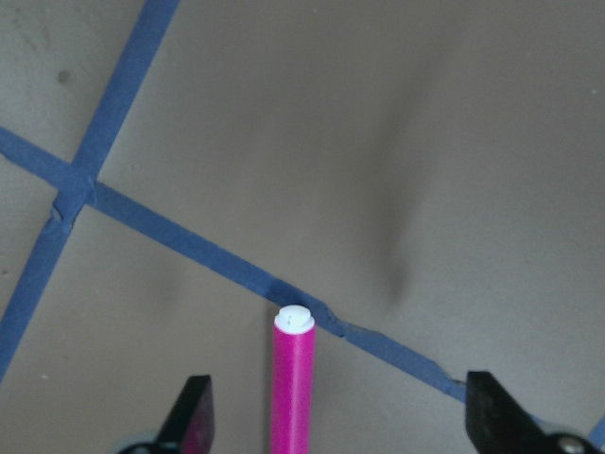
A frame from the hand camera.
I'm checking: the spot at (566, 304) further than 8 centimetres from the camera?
Yes
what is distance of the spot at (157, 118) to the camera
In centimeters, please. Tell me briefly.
Estimated at 15 centimetres.
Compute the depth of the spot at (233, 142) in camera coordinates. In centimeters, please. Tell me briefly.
Its depth is about 15 centimetres.
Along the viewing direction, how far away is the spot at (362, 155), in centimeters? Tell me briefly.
The spot at (362, 155) sits about 16 centimetres away.
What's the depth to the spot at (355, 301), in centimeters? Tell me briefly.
I'd estimate 17 centimetres.
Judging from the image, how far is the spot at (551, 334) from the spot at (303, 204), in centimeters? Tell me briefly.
roughly 11 centimetres
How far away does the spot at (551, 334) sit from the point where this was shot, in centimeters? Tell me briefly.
Approximately 17 centimetres.
